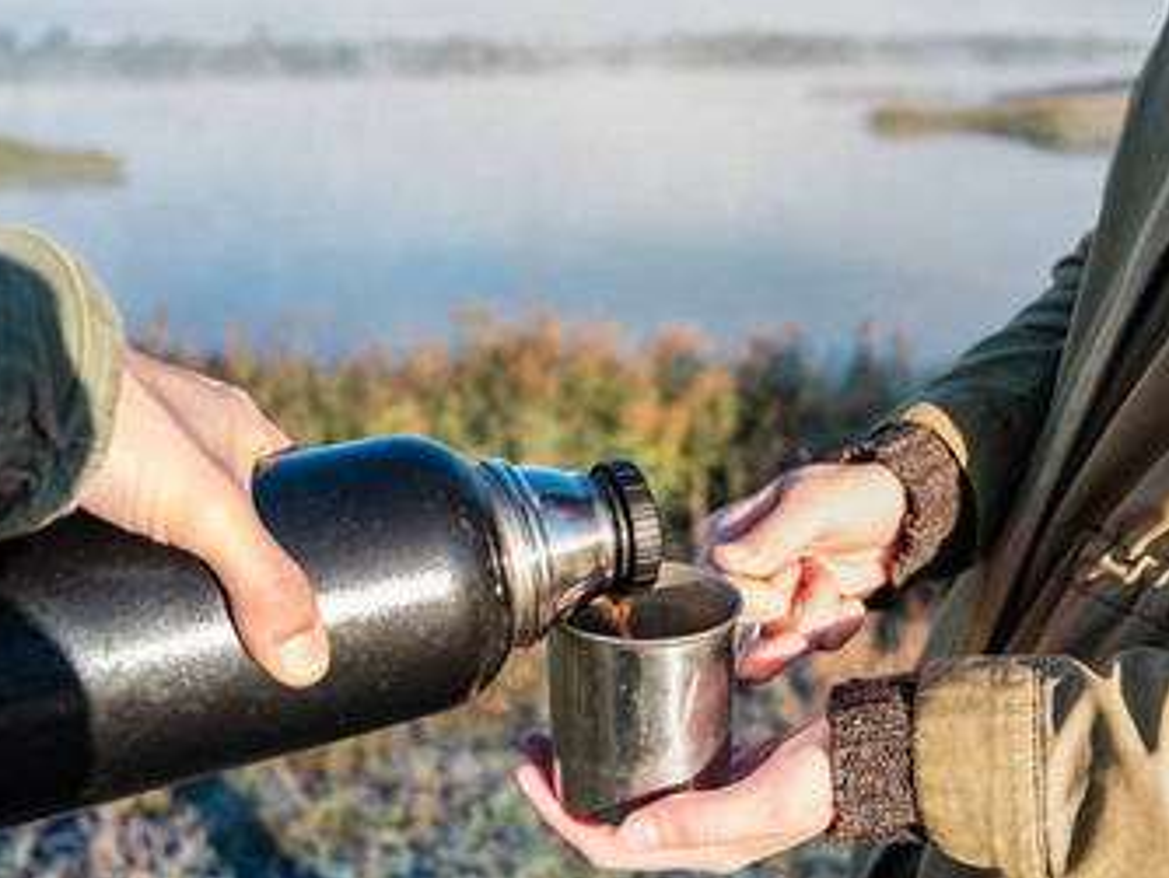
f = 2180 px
- need width of the metal cup @ [645, 694]
- 3.1 inches
- Tell me the distance from the viewpoint to the thermos cap @ [635, 522].
- 33.3 inches
- From the camera, how far is the cup rim @ [677, 638]?
- 33.6 inches
- Find the depth of the metal cup @ [645, 694].
- 33.8 inches
- Checking: how far is the metal cup @ [645, 694] from the thermos cap @ [635, 522]?
- 2.7 inches
- Length of the thermos cap @ [635, 522] (longest side)?
- 2.0 inches
